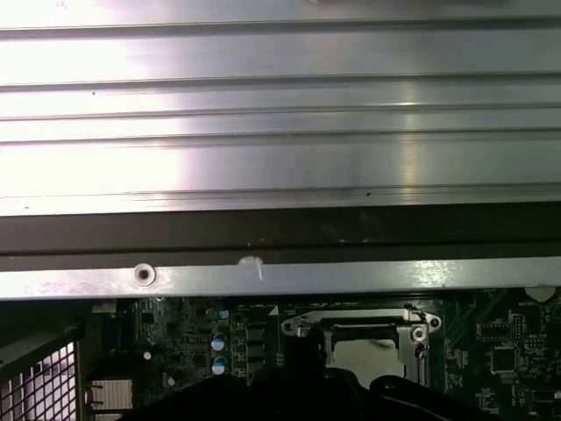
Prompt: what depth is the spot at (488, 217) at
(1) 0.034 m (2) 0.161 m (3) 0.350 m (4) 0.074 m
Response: 4

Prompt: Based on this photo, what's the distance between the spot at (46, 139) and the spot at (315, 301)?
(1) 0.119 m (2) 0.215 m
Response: 2

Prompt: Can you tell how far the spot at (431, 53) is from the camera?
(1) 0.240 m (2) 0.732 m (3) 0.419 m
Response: 1

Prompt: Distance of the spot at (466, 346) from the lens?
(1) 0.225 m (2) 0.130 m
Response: 1

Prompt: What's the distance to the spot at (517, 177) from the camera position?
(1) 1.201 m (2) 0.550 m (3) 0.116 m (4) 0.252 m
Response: 4

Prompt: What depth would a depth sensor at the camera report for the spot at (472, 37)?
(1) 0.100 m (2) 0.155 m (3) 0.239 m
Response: 3

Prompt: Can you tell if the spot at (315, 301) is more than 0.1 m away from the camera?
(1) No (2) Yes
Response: 2

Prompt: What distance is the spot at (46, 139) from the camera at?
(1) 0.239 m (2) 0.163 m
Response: 1

